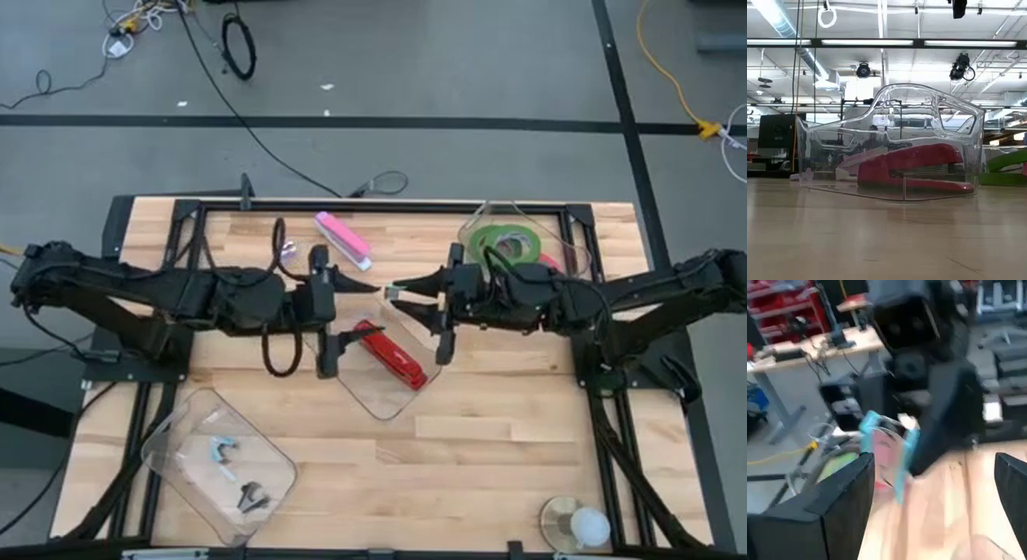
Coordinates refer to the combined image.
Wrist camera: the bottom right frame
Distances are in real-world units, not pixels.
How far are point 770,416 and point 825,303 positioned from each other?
250.7 centimetres

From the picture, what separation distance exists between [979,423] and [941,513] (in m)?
0.372

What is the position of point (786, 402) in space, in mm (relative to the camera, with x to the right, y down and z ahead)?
(-1311, -230, 3492)

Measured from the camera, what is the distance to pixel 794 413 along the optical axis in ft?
10.092

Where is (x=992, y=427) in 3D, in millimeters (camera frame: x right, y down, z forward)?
(274, 19, 628)

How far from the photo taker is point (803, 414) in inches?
122.89

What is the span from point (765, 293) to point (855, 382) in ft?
17.228

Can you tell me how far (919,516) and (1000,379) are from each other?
1.323 feet

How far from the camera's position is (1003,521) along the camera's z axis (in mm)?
441

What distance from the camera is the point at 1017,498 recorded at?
83 mm

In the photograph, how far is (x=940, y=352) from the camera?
189 millimetres

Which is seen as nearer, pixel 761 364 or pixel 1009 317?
pixel 761 364

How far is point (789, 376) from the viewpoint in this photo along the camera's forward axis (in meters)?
4.327

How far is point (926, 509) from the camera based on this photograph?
514 millimetres

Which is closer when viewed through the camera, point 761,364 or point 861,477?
point 861,477

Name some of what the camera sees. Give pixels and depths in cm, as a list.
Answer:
- remover (888, 448): 11.6 cm

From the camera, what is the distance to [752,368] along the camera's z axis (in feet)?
7.297

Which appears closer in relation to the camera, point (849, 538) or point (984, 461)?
point (849, 538)
